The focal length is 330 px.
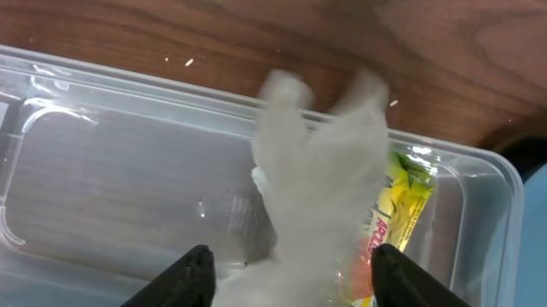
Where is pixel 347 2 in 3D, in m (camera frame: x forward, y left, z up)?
(0.257, -0.060, 0.122)

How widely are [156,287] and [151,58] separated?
22.6cm

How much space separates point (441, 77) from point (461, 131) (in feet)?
0.149

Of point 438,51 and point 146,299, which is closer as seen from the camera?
point 146,299

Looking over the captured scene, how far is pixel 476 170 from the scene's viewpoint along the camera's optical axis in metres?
0.152

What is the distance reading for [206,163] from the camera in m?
0.247

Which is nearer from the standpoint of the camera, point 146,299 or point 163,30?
point 146,299

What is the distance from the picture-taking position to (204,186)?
0.806 feet

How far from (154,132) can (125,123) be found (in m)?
0.023

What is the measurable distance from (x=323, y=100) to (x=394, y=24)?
0.281 ft

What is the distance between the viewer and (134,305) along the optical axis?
63 mm

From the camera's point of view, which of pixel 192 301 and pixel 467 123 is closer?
pixel 192 301

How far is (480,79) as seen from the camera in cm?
24.8

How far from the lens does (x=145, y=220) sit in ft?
0.807

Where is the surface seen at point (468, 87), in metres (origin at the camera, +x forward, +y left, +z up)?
(0.248, -0.154, 0.052)

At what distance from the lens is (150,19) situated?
0.858 feet

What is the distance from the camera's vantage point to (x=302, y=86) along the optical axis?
0.252 metres

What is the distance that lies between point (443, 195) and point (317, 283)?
0.388ft

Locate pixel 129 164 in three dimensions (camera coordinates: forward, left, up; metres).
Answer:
(0.250, 0.107, -0.008)

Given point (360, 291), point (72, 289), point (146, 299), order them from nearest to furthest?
point (146, 299) → point (360, 291) → point (72, 289)

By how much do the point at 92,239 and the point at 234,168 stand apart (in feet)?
0.381

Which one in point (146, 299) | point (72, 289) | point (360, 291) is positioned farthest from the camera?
point (72, 289)

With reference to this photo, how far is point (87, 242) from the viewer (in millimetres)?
246
